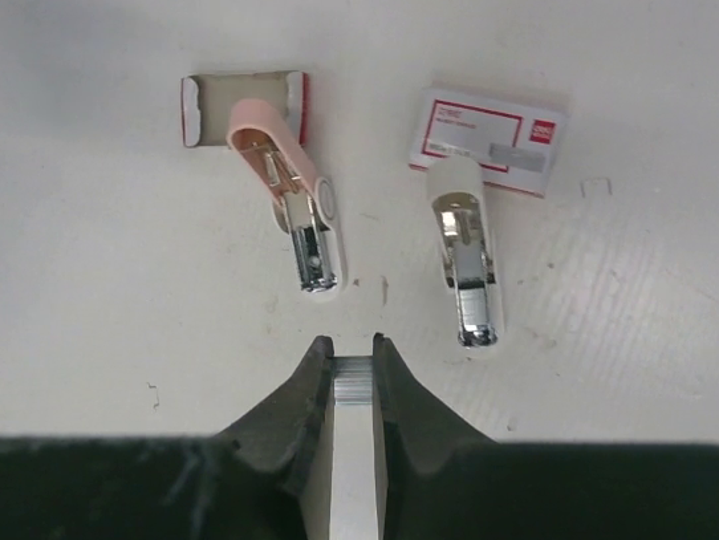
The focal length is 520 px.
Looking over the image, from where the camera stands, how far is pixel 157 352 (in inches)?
12.70

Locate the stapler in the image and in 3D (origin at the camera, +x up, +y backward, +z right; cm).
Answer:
(296,194), at (3.9, -27.0, -3.3)

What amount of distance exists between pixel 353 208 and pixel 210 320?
4.39 inches

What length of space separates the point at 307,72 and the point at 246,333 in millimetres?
151

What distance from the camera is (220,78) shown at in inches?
11.39

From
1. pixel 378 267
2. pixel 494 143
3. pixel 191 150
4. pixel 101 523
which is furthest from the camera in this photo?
pixel 191 150

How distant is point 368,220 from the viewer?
0.279m

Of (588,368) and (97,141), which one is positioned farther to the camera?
(97,141)

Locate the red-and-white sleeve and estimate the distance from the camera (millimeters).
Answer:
(487, 141), 247 millimeters

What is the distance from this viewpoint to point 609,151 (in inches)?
9.62

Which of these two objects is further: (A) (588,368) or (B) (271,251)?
(B) (271,251)

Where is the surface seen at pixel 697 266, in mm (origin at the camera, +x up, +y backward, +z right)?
(2, -239, 158)

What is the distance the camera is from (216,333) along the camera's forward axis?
1.018ft

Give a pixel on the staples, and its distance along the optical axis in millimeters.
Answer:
[353, 384], 145 millimeters

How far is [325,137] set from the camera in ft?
0.919

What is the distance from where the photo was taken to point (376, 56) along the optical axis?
26.9 centimetres

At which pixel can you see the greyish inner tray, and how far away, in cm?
(220, 101), 29.2 cm

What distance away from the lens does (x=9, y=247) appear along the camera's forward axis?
0.345 m

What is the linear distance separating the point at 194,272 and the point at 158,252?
27 millimetres

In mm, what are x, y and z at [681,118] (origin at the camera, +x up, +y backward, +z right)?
(69, -235, 147)

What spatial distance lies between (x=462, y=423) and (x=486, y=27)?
0.226m
